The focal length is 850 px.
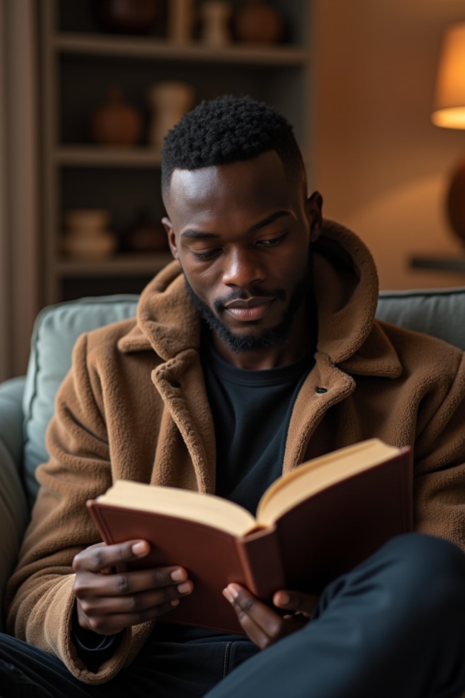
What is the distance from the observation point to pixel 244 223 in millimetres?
1137

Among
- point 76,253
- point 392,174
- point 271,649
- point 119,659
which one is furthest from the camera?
point 392,174

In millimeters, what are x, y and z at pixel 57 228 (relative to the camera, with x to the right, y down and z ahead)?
(-576, -397, 2781)

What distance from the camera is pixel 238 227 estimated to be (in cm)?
114

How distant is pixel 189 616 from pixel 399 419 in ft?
1.32

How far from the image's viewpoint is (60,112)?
9.84 ft

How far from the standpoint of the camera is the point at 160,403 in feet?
4.22

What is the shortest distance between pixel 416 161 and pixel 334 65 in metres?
0.51

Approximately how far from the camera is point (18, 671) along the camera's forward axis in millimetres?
967

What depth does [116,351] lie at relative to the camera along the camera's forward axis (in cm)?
132

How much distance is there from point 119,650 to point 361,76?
2725 mm

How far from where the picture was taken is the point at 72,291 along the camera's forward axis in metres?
3.11

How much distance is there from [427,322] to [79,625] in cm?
79

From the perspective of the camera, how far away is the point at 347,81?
3.28m

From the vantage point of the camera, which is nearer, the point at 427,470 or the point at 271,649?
the point at 271,649

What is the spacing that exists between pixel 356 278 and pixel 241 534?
25.9 inches

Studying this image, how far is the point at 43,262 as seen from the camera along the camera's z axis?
281 centimetres

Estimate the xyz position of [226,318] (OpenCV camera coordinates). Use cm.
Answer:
(-1, -4, 121)

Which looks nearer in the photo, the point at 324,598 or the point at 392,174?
the point at 324,598

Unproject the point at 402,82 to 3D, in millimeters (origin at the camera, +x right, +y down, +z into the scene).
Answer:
(671, -1053, 3338)

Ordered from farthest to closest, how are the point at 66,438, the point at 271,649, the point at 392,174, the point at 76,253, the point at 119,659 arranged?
1. the point at 392,174
2. the point at 76,253
3. the point at 66,438
4. the point at 119,659
5. the point at 271,649

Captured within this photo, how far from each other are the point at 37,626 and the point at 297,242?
636mm
